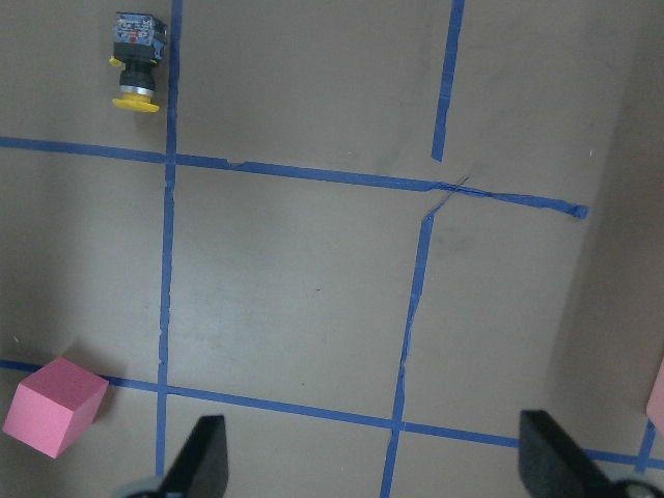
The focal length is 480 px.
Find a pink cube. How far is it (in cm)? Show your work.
Pixel: (56, 402)
Edge pixels: (17, 387), (89, 424)
Span in the image = sqrt((89 - 17)^2 + (424 - 387)^2) = 81 px
Real span: about 8.1 cm
Depth = focal length * real span / span in the image = 480 * 8.1 / 81 = 48.0 cm
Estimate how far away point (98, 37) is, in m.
0.438
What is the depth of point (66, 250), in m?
0.483
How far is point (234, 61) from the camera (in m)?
0.428
